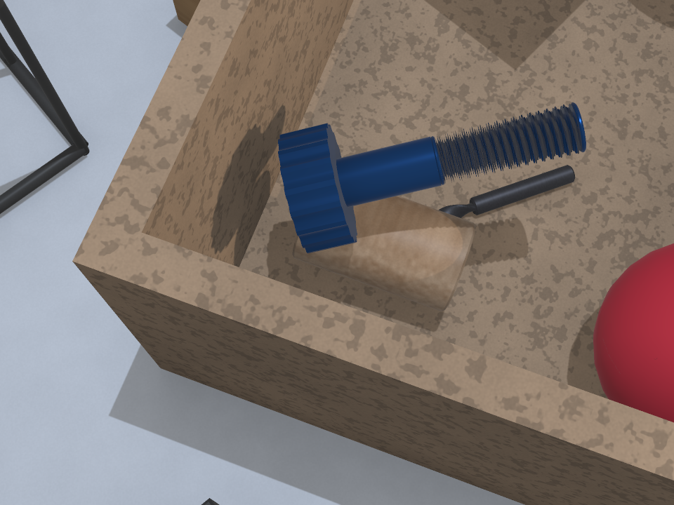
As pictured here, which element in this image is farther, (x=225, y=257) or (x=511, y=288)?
(x=511, y=288)

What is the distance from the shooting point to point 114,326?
34.8 cm

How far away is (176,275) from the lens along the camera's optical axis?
0.228 metres

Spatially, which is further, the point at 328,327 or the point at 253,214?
the point at 253,214

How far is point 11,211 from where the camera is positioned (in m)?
0.363

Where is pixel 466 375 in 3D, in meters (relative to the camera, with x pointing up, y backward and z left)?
(-0.029, -0.220, -0.030)

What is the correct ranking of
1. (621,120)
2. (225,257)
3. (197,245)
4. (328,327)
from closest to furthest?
1. (328,327)
2. (197,245)
3. (225,257)
4. (621,120)

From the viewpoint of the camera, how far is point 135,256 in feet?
0.755

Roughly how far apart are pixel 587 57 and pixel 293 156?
0.158 m

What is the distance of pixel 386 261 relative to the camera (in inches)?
12.49

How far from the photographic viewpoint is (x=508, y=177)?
14.33 inches

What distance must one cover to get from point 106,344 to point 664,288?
19.3 cm

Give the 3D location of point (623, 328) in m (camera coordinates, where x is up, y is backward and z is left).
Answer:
(-0.023, -0.291, -0.088)

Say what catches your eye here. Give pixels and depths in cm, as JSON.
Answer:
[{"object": "bolt", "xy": [405, 167], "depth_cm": 28.7}]

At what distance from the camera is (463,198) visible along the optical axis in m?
0.361

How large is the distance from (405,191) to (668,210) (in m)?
0.124

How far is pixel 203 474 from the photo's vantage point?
33.0 centimetres

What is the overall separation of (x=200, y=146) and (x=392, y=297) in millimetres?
118
